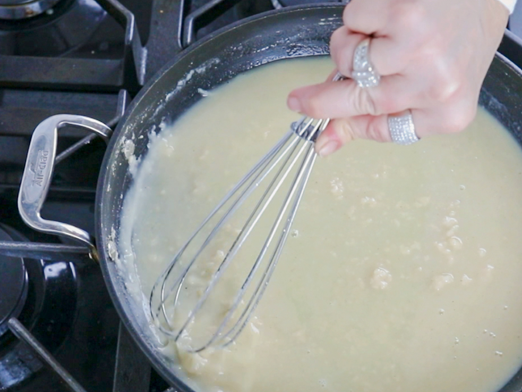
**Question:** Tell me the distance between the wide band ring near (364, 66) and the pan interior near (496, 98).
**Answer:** 19.7 centimeters.

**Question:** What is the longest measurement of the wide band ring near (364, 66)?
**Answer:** 2.2 centimeters.

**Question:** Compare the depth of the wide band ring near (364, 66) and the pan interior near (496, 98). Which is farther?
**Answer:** The pan interior.

